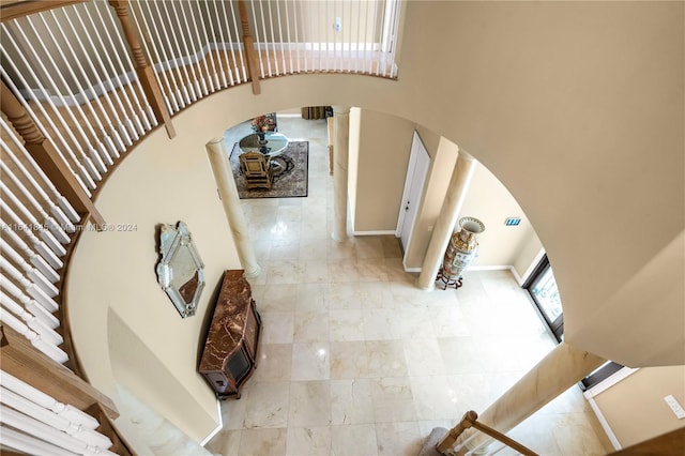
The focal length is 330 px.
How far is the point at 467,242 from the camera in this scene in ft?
16.9

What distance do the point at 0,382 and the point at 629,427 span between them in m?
5.74

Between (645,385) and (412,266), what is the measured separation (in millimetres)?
3459

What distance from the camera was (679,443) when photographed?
0.72 metres

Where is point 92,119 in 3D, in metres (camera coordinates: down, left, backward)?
(-0.94, 2.17, -2.84)

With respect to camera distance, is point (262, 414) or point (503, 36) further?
point (262, 414)

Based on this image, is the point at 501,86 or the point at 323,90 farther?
the point at 323,90

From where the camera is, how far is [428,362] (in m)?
4.97

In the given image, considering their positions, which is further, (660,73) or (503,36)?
(503,36)

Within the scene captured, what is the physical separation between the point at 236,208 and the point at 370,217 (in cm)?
276

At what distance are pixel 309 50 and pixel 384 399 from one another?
191 inches

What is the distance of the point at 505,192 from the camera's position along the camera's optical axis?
519 centimetres

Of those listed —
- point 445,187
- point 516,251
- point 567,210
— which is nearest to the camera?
point 567,210

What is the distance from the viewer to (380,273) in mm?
6254

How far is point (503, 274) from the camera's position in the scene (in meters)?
6.21

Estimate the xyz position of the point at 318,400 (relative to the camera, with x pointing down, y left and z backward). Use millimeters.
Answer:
(2391, 333, -4527)

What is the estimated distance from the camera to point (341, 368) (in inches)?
191

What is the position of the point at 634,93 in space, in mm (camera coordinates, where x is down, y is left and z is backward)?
(-711, -1544, -1732)

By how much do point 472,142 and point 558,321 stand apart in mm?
3670

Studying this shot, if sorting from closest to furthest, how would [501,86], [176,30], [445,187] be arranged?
[501,86], [176,30], [445,187]

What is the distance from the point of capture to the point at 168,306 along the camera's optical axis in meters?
3.04

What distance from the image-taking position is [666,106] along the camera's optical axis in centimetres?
156

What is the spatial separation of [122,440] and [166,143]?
2418 mm
